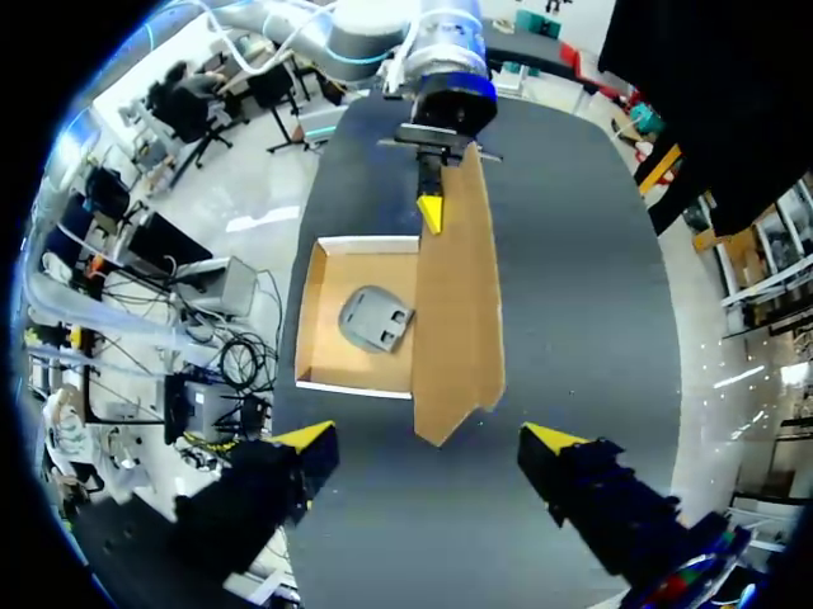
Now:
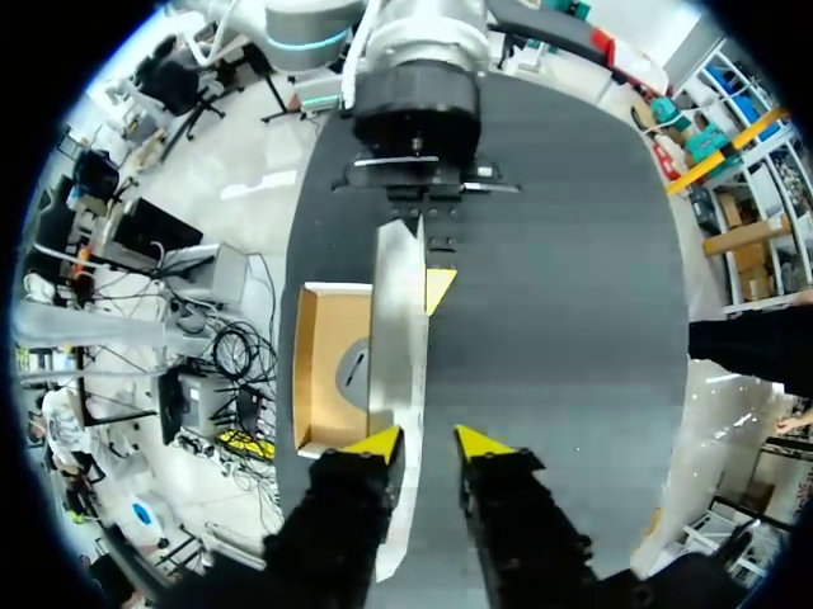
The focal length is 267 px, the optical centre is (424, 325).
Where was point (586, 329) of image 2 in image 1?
[560, 274]
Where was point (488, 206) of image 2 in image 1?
hidden
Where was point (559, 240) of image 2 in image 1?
[526, 207]
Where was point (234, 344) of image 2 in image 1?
[241, 354]
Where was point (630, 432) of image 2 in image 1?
[627, 375]
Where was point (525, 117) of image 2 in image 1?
[494, 122]
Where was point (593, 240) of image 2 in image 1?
[558, 206]
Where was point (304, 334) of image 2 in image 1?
[312, 281]
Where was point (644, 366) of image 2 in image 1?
[627, 310]
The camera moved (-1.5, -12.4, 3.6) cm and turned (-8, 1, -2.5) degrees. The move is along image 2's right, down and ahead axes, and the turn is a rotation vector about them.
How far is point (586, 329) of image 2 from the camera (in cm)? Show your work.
Same point in image 1: (560, 274)
Lens distortion: too large to triangulate
Depth ~ 31.6 cm
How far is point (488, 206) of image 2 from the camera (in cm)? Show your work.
Same point in image 1: hidden, so can't triangulate
Depth ~ 32.8 cm
